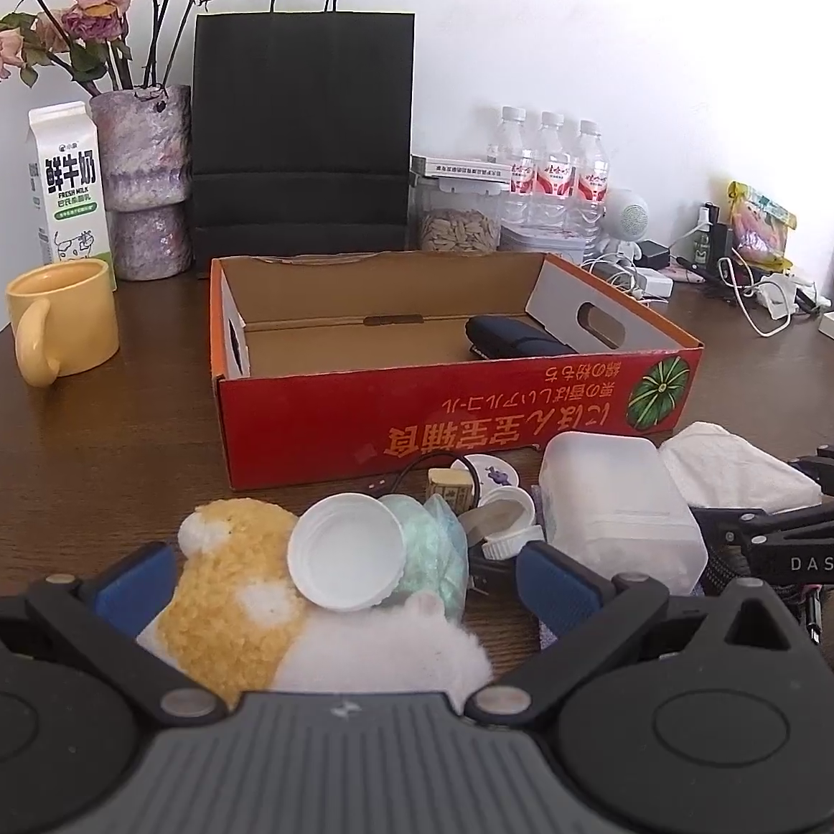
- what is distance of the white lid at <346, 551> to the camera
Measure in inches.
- about 7.0 inches
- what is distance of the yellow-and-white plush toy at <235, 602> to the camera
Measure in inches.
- about 6.3 inches
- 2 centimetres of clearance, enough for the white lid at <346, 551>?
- nope
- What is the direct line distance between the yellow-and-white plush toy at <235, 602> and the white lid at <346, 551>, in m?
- about 0.041 metres
